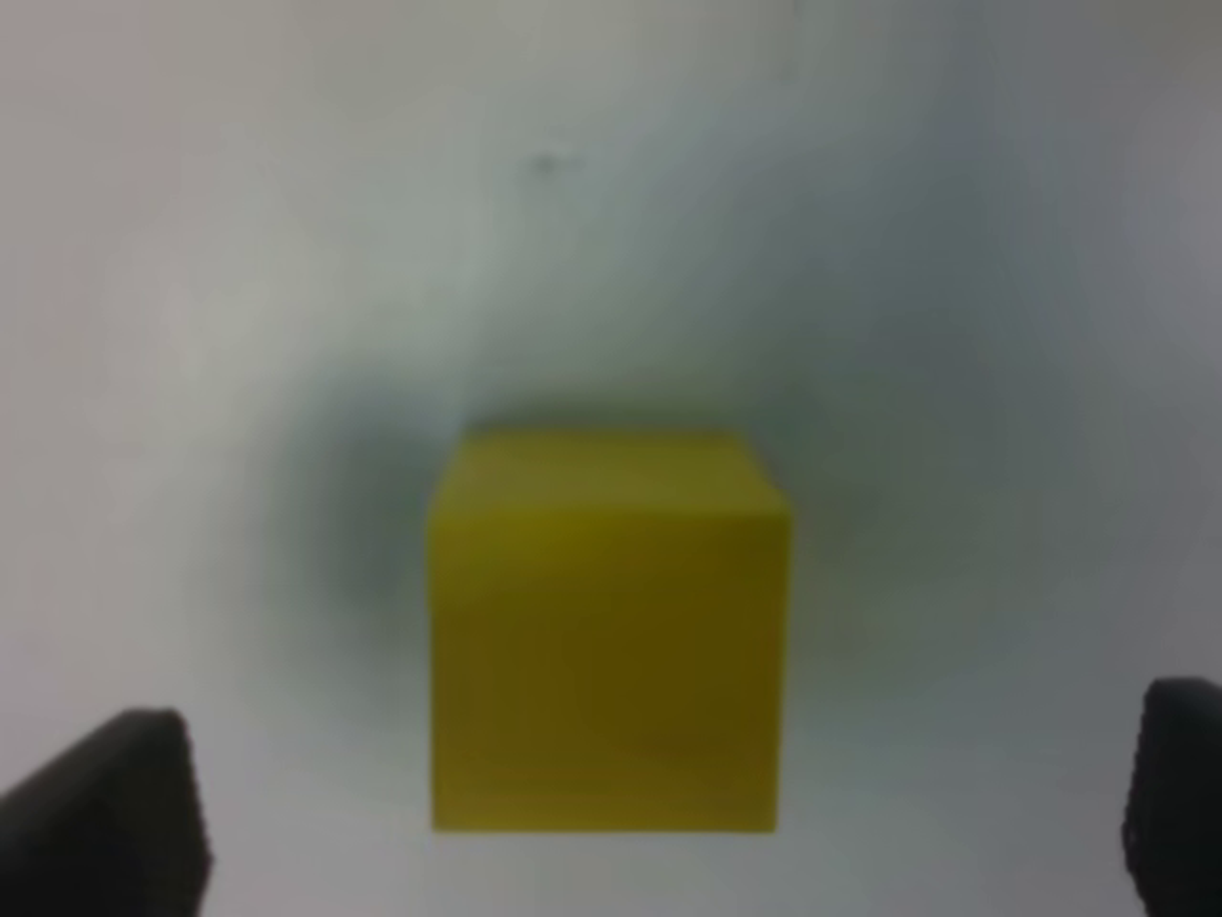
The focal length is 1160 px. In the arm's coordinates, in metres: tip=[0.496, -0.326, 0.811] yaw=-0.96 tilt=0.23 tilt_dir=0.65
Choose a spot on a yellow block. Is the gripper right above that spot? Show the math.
Yellow block: pixel (608, 564)
Spot straight below the gripper: (634, 711)
Offset right in the picture ≈ -0.003 m
Offset up in the picture ≈ 0.017 m
Picture right, in the arm's axes = (cos(yaw), sin(yaw)) = (cos(-0.96), sin(-0.96)) = (0.574, -0.819)
Picture up, in the arm's axes = (-sin(yaw), cos(yaw)) = (0.819, 0.574)
Move = offset right × picture right + offset up × picture up = -0.003 × (0.574, -0.819) + 0.017 × (0.819, 0.574) = (0.012, 0.012) m
New position = tip + move = (0.496, -0.326) + (0.012, 0.012) = (0.508, -0.314) m
Length of the move = √(0.012² + 0.012²) = 0.017 m
Lined up (within 0.02 m)? 0.017 < 0.02, so yes
